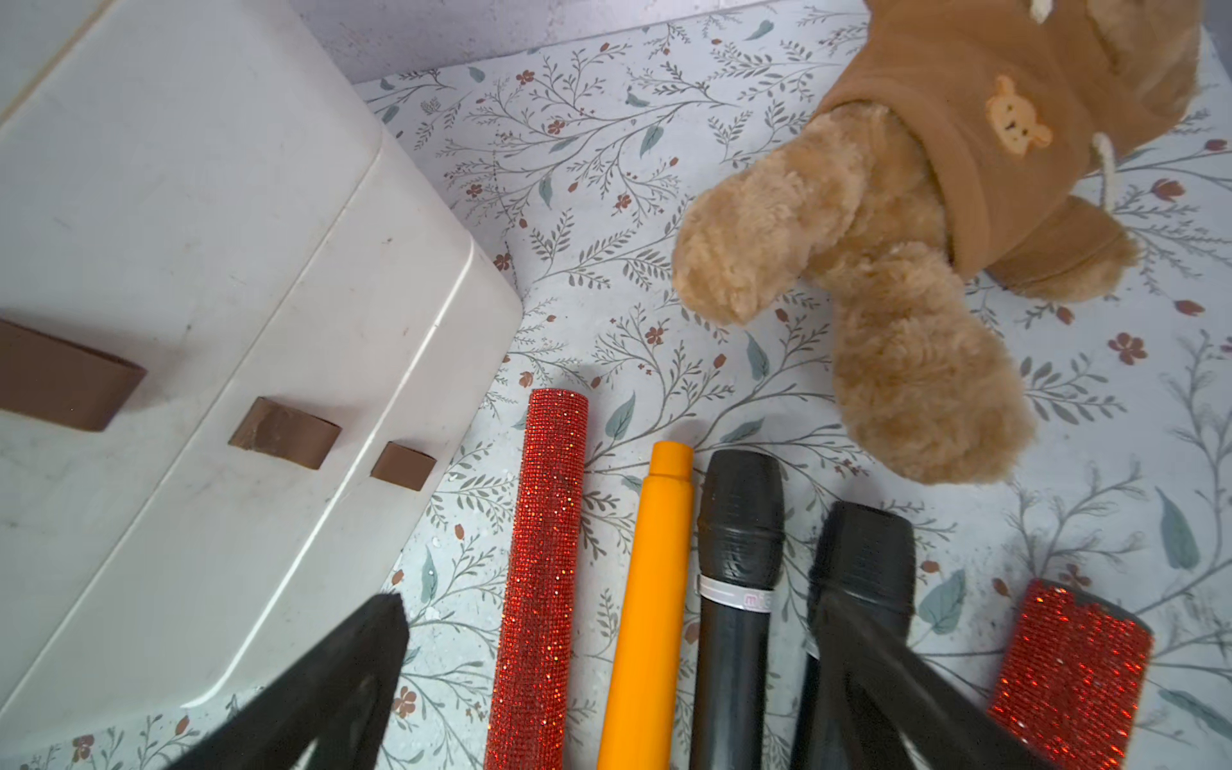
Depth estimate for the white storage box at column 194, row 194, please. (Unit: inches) 5.4
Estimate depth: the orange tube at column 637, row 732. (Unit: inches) 8.1
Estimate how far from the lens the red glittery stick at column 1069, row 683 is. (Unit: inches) 7.0
